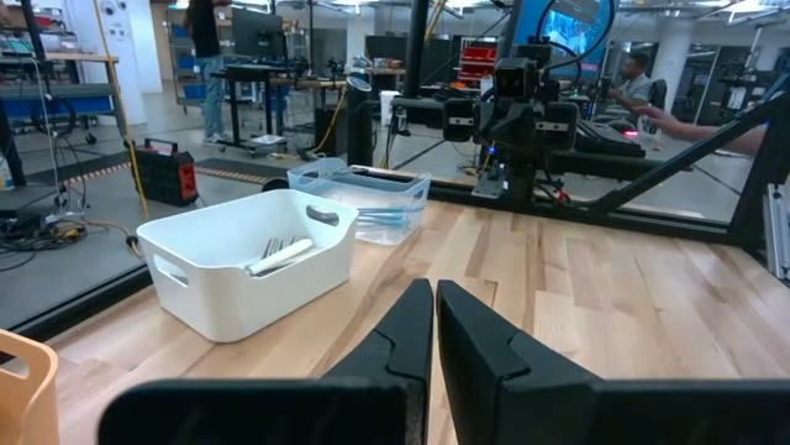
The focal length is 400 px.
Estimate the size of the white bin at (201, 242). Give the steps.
Actual size ≈ 19.3 cm
Opposite edges: (157, 290), (352, 240)
Size in the image = √((352 − 157)² + (290 − 240)²) = 201 px
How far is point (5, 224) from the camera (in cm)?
232.9
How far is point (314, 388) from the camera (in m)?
0.04
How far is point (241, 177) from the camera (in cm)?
362.0
